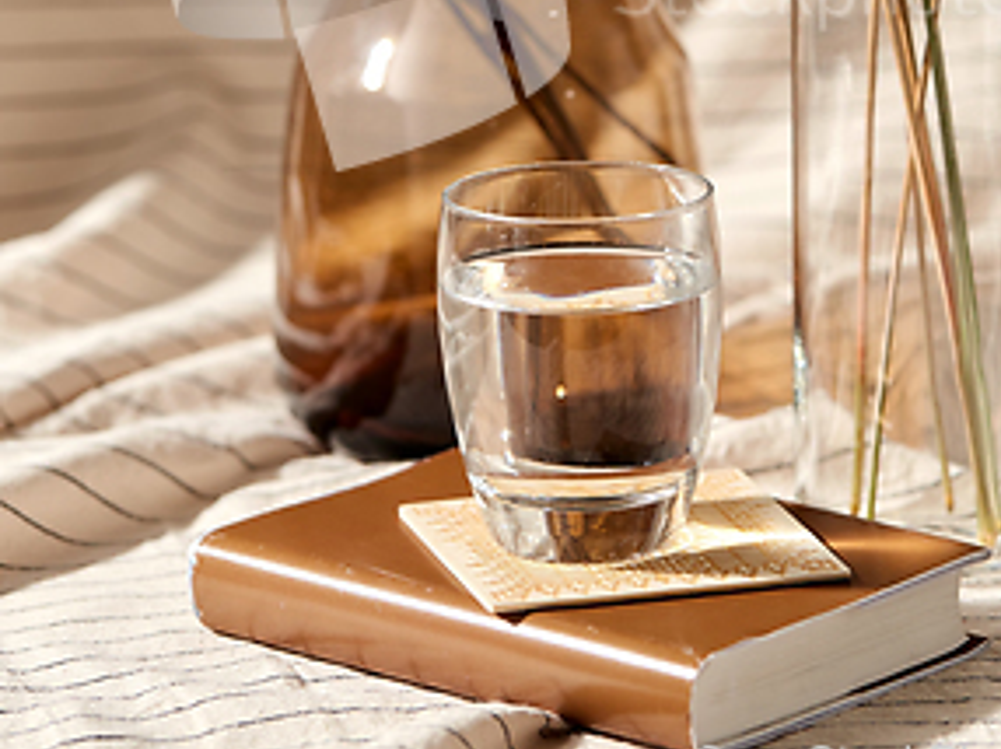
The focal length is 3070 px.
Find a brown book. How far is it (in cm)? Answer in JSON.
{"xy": [586, 649], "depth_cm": 86.2}
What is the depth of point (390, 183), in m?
1.11
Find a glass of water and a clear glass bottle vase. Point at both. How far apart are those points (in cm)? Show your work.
Glass of water: pixel (582, 351), depth ≈ 89.0 cm
Clear glass bottle vase: pixel (918, 166), depth ≈ 99.6 cm
Gap across the image ≈ 11.8 cm
Depth gap = 99.6 − 89.0 = 10.6 cm
Straight-line distance = √(gap across the image² + depth gap²) = √(11.8² + 10.6²) = 15.9 cm
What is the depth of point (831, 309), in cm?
102.8
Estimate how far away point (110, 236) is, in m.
1.36
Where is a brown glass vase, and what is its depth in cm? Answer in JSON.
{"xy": [397, 197], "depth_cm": 111.4}
